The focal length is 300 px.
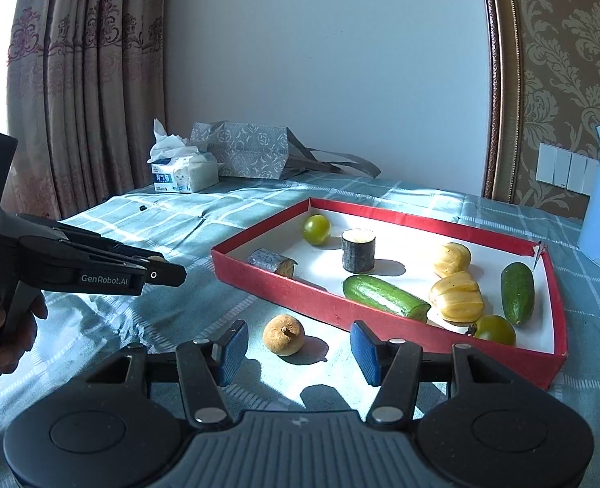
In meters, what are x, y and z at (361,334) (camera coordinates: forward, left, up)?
(0.110, -0.024, -0.035)

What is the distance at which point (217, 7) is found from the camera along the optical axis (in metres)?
0.85

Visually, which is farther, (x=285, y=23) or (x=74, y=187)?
(x=74, y=187)

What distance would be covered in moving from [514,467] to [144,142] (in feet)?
4.34

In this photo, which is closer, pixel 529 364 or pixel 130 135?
pixel 529 364

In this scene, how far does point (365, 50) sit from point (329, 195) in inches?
19.02

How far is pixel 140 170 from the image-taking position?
3.575ft

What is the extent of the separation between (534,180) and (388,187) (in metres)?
0.36

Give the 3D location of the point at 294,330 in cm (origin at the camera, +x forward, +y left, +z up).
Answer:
(19.6, 0.4, -5.7)

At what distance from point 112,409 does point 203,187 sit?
0.61 metres

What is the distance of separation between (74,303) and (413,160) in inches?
30.74

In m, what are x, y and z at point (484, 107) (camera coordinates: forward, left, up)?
(0.575, -0.445, 0.334)

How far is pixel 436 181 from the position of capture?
2.373 feet

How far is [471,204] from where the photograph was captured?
497 mm

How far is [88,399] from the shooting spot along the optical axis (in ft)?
0.17

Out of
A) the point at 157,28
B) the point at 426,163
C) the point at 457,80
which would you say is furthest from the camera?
the point at 157,28

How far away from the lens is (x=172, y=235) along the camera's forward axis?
398mm

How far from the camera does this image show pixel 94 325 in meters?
0.22

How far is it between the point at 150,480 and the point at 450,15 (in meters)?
0.88

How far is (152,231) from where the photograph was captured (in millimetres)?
420

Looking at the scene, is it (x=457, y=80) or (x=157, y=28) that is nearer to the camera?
(x=457, y=80)

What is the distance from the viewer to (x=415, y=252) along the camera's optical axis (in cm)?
32.5

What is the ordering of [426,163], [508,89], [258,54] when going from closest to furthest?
[508,89]
[426,163]
[258,54]
